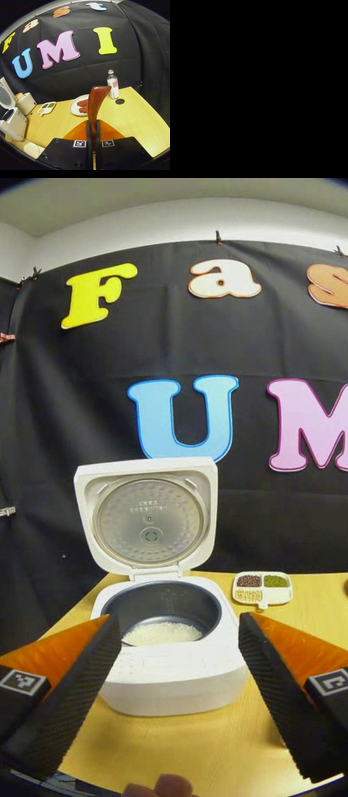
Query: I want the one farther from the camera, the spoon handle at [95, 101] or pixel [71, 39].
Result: pixel [71, 39]
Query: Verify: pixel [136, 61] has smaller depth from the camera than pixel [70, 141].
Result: no
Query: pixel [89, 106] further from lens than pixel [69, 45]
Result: no
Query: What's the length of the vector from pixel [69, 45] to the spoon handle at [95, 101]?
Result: approximately 591 mm
